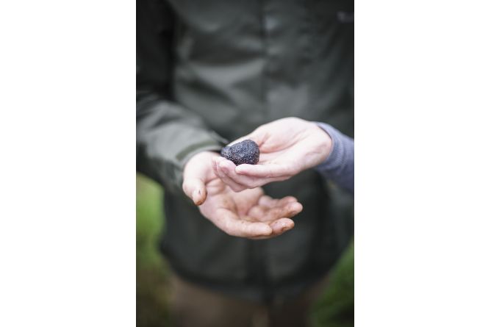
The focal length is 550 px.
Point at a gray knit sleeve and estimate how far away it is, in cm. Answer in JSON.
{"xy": [339, 159], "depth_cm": 77.5}
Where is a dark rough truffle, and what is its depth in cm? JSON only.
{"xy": [242, 153], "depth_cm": 72.1}
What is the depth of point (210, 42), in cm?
82.8
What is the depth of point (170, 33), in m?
0.858
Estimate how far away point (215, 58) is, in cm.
83.4
